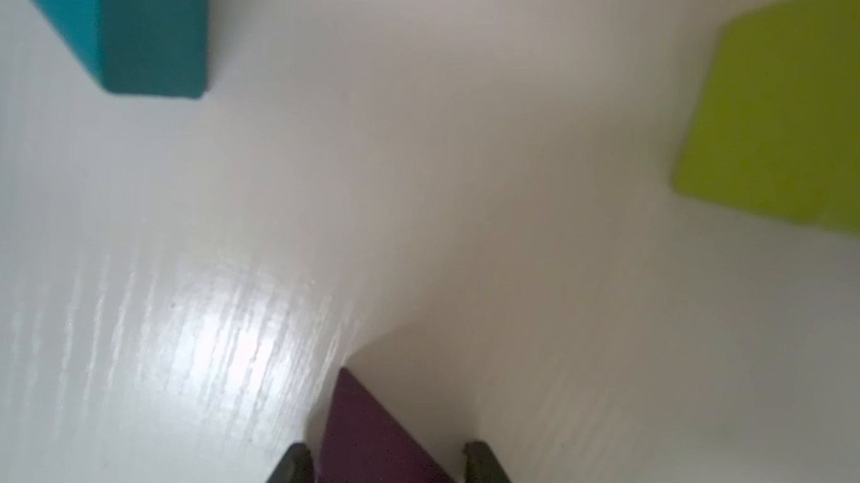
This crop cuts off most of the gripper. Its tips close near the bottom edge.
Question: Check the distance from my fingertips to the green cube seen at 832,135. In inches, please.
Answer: 3.8

